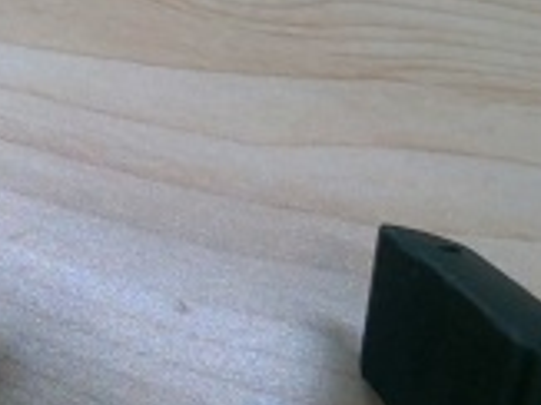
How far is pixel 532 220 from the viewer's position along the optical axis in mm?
135

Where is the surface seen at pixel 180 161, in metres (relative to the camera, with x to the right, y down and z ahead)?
(-0.016, -0.007, 0.128)

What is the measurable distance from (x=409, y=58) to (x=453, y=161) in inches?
0.97

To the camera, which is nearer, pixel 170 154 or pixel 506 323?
pixel 506 323

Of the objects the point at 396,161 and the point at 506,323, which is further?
the point at 396,161

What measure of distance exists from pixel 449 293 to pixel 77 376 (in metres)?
0.054

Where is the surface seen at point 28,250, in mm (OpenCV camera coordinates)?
(-39, 8, 113)

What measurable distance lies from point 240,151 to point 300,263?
24mm

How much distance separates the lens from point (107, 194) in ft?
0.399

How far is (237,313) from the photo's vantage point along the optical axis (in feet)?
0.374

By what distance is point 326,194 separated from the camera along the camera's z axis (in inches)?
5.11

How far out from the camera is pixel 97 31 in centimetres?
14.1

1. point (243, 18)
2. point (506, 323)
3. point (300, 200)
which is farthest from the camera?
point (243, 18)

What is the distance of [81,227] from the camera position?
117 mm

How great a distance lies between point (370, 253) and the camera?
125 millimetres

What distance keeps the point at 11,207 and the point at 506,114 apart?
9.2cm

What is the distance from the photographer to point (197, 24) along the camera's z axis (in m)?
0.147

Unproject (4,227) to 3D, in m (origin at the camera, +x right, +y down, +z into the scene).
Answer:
(-0.044, 0.004, 0.114)

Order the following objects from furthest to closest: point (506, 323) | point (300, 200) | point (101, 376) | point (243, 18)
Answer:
point (243, 18)
point (300, 200)
point (101, 376)
point (506, 323)

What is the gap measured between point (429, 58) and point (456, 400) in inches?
3.47

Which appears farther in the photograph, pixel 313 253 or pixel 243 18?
pixel 243 18

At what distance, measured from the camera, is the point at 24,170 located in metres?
0.121
